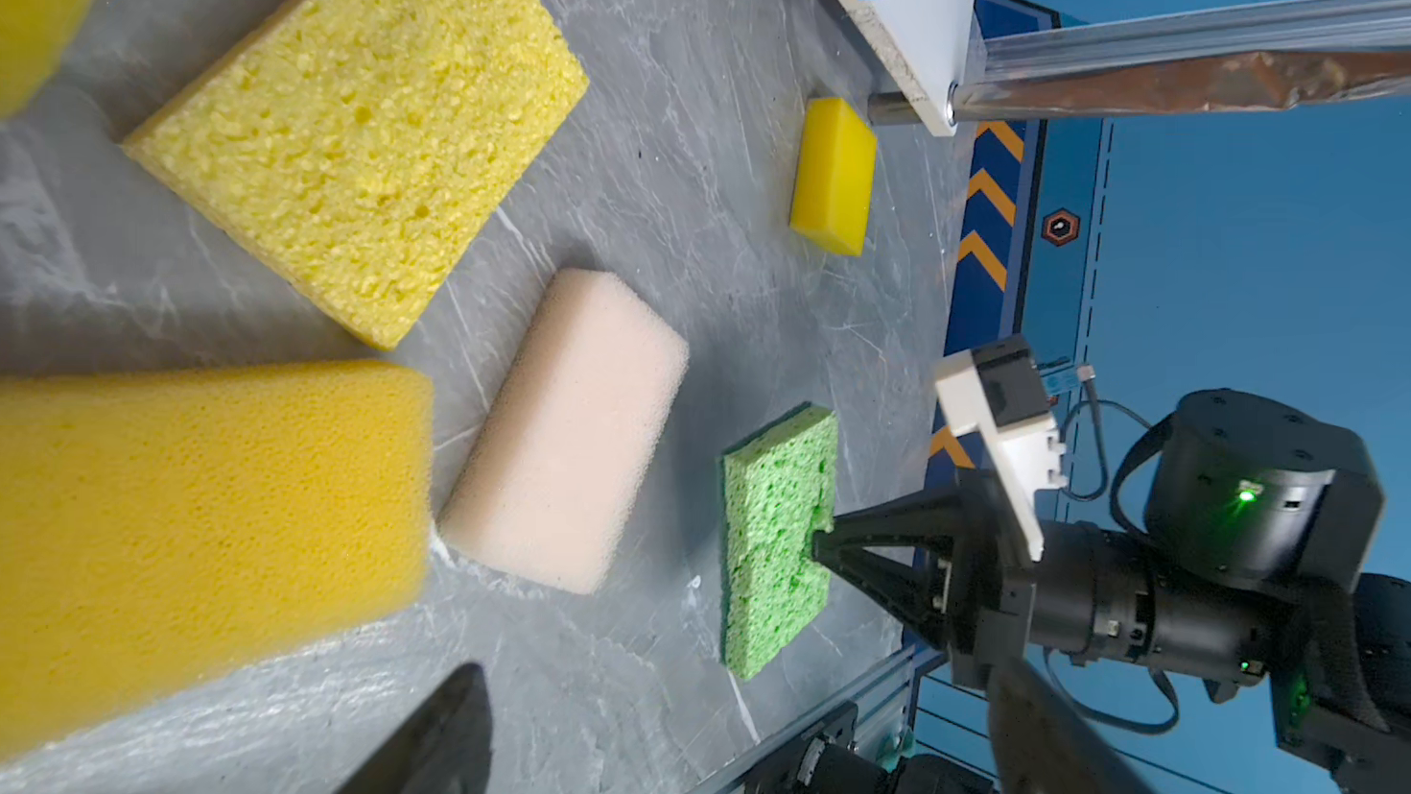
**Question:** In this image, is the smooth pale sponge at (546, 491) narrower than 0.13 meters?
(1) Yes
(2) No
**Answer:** 1

